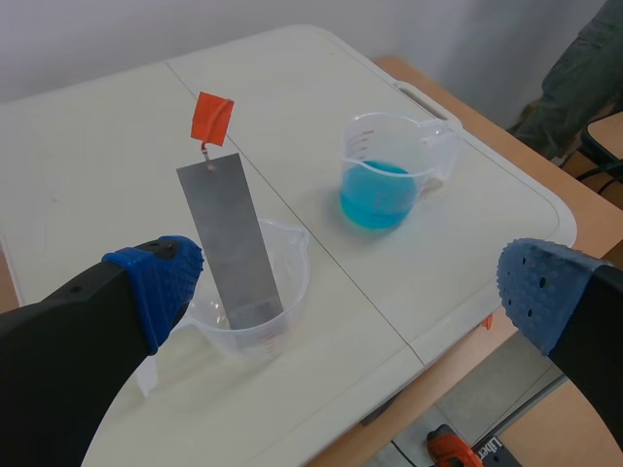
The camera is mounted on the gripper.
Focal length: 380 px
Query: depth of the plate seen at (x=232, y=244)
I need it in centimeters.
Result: Around 28.2 centimeters.
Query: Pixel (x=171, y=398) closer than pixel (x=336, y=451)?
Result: Yes.
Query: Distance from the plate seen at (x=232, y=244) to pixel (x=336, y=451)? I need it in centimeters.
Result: Around 32.6 centimeters.
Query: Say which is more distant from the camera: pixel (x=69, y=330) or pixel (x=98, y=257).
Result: Pixel (x=98, y=257).
